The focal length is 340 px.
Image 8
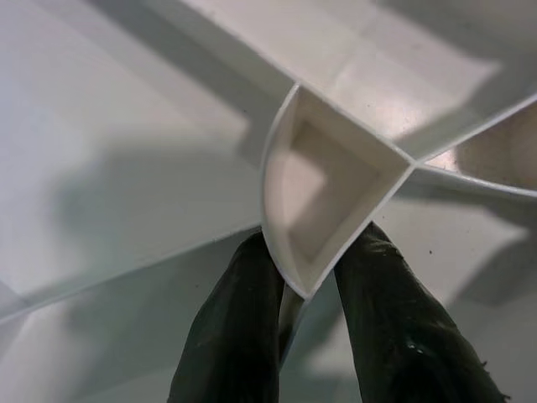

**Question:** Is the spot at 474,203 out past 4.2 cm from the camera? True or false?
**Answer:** True

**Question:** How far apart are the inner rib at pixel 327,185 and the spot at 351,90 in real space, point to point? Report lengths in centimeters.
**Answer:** My estimate is 3.6 cm.

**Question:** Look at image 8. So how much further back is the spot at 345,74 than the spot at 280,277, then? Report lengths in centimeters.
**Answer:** Roughly 4.1 cm farther from the camera.

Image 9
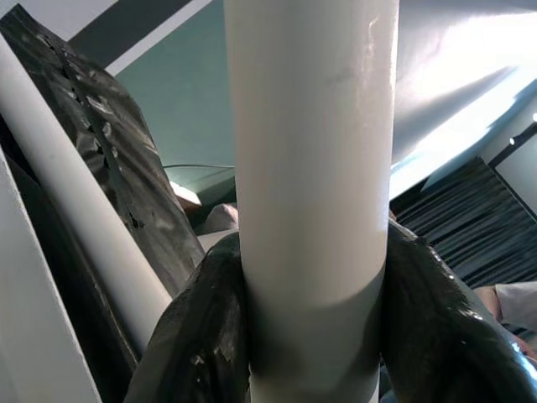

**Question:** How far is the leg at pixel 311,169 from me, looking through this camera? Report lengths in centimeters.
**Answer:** Around 6.0 cm.

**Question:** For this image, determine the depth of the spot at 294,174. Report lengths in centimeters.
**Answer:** About 6.1 cm from the camera.

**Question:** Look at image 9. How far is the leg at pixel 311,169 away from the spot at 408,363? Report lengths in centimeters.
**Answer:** I get 4.1 cm.

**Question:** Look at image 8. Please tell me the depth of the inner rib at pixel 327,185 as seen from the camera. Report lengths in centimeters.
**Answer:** The inner rib at pixel 327,185 sits about 10.7 cm away.

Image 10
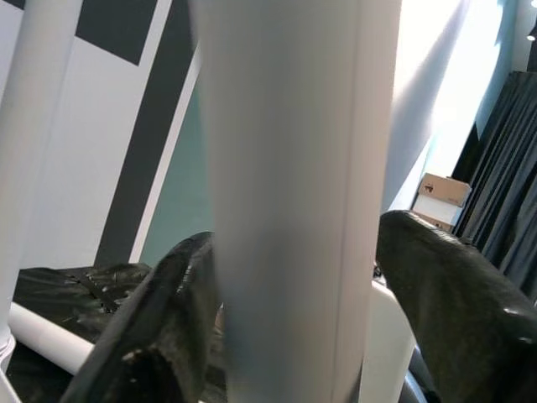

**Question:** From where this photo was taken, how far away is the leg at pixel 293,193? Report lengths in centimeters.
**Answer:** It's 6.1 cm away.

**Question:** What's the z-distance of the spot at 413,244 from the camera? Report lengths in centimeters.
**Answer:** I'd say 8.1 cm.

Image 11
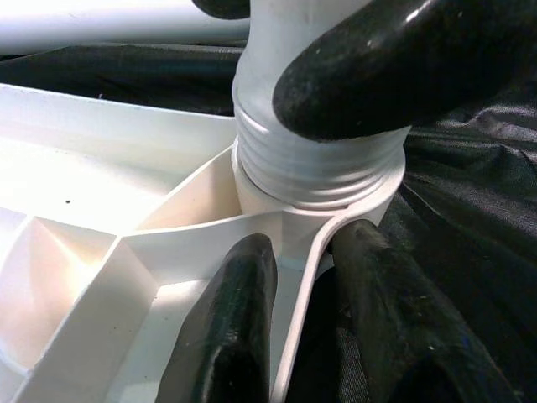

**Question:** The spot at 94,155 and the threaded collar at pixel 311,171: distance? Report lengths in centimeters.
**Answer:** Around 15.3 cm, point to point.

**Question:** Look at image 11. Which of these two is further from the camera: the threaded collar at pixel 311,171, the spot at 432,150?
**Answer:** That would be the spot at 432,150.

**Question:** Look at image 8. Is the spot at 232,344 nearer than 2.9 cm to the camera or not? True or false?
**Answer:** False

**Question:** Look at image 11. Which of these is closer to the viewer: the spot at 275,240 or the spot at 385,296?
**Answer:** It's the spot at 385,296.

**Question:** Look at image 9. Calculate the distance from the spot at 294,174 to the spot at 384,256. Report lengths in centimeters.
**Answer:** Best guess: 2.6 cm.

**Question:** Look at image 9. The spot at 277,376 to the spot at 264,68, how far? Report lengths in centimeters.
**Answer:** My estimate is 6.2 cm.

